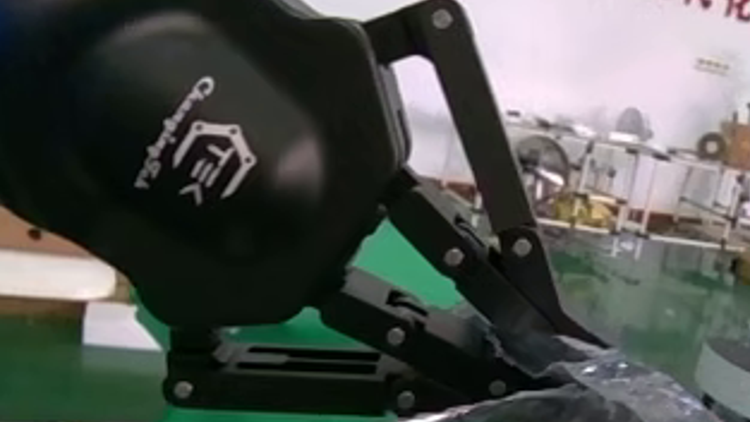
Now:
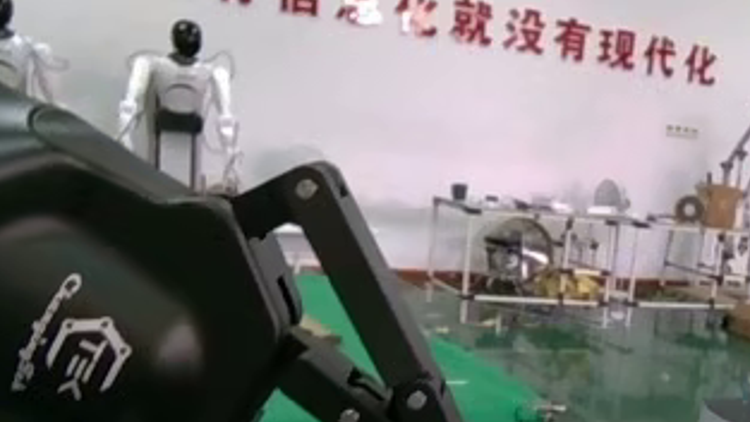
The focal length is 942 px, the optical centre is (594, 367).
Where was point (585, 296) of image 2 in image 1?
[598, 223]
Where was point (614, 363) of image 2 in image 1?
[619, 293]
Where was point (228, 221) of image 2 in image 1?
[362, 43]
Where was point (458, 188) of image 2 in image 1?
hidden
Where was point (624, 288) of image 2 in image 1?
[637, 220]
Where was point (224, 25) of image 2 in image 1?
out of view
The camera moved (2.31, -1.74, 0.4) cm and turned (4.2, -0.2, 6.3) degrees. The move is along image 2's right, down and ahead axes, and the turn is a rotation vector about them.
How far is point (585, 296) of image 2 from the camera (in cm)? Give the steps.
Match in image 1: (598, 223)
Lens distortion: small
Without the rotation = (598, 223) rotated by (-4.2, 0.2, -6.3) degrees = (589, 293)
Parallax in x = 589 - 585 = 4 px, too small to triangulate
Depth ≈ 622.2 cm
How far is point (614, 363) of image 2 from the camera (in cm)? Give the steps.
Match in image 1: (619, 293)
Lens distortion: small
Without the rotation = (619, 293) rotated by (-4.2, 0.2, -6.3) degrees = (618, 360)
Parallax in x = 618 - 614 = 4 px, too small to triangulate
Depth ≈ 527.6 cm
